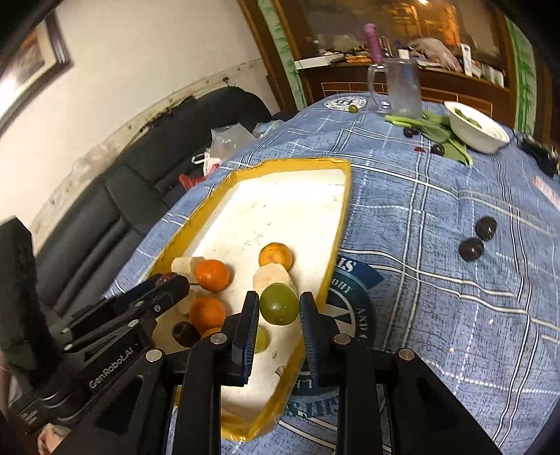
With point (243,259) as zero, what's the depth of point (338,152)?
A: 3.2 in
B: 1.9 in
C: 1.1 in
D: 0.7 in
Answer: A: 3.2 in
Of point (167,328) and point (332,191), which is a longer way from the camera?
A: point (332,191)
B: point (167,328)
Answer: A: point (332,191)
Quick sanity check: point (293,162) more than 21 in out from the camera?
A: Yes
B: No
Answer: B: No
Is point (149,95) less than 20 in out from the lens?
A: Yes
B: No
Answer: B: No
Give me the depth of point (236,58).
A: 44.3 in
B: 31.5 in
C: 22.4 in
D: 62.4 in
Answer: A: 44.3 in
